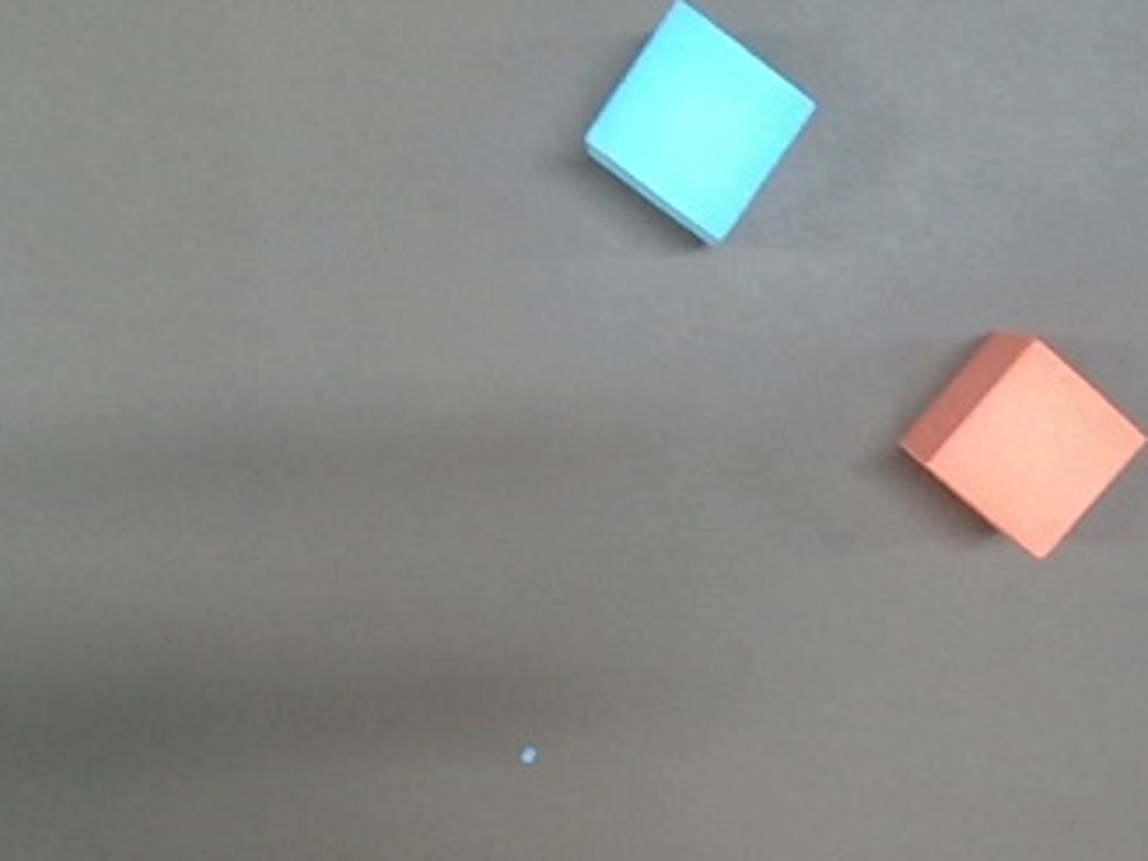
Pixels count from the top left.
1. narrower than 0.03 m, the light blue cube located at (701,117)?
Nope.
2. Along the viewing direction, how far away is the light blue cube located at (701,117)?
The depth is 48.1 cm.
